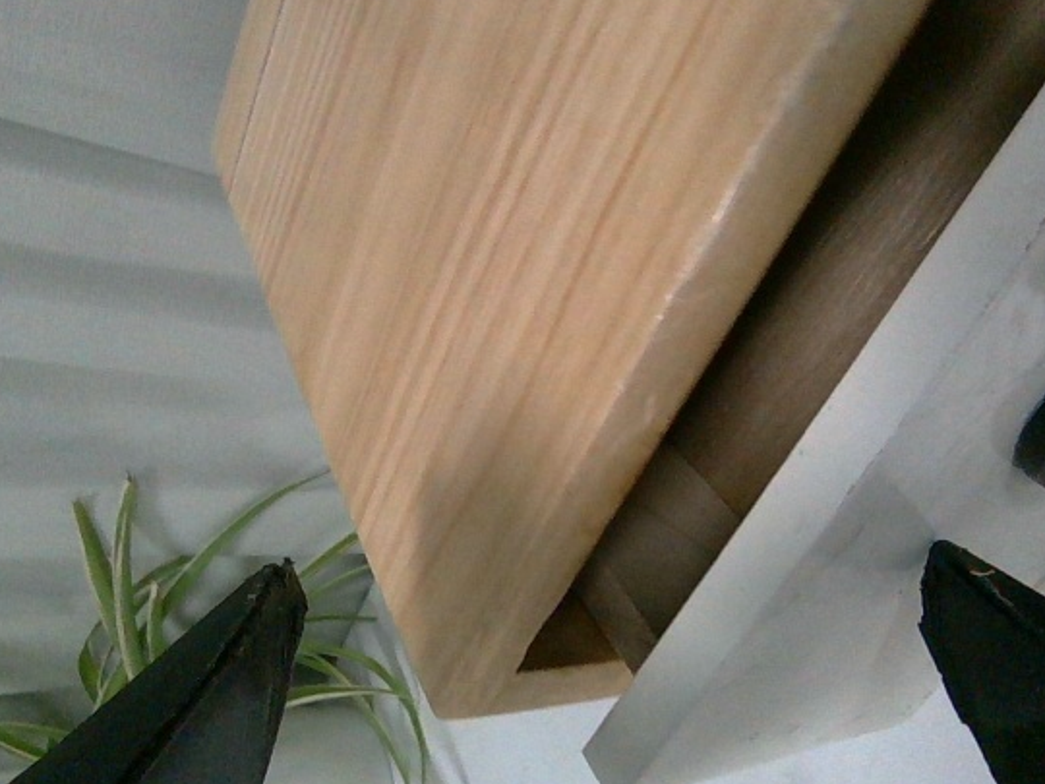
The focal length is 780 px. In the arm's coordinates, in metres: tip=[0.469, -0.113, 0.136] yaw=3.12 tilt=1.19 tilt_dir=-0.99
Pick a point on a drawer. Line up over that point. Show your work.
Drawer: pixel (829, 554)
Going straight down, the gripper lands at: (586, 550)
Gap right in the picture ≈ 0.027 m
Gap up in the picture ≈ -0.002 m
Picture right, in the arm's axes = (cos(yaw), sin(yaw)) = (cos(3.12), sin(3.12)) = (-1.000, 0.022)
Picture up, in the arm's axes = (-sin(yaw), cos(yaw)) = (-0.022, -1.000)
Move = gap right · picture right + gap up · picture up = 0.027 · (-1.000, 0.022) + (-0.002) · (-0.022, -1.000) = (-0.027, 0.003) m
Target = tip + move = (0.469, -0.113) + (-0.027, 0.003) = (0.442, -0.110) m
Distance to move = √((-0.027)² + 0.003²) = 0.027 m
Already lined up (within 0.02 m)? 0.027 ≥ 0.02, so no
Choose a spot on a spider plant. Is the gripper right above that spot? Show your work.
Spider plant: pixel (153, 591)
Going straight down, the gripper lands at: (586, 550)
Gap right in the picture ≈ -0.433 m
Gap up in the picture ≈ 0.024 m, after correcting for the viewing angle (in raw pixels, the point is below the landing spot)
Picture right, in the arm's axes = (cos(yaw), sin(yaw)) = (cos(3.12), sin(3.12)) = (-1.000, 0.022)
Picture up, in the arm's axes = (-sin(yaw), cos(yaw)) = (-0.022, -1.000)
Move = gap right · picture right + gap up · picture up = -0.433 · (-1.000, 0.022) + 0.024 · (-0.022, -1.000) = (0.432, -0.034) m
Target = tip + move = (0.469, -0.113) + (0.432, -0.034) = (0.901, -0.147) m
Distance to move = √(0.432² + (-0.034)²) = 0.433 m
Lined up (within 0.02 m)? 0.433 ≥ 0.02, so no
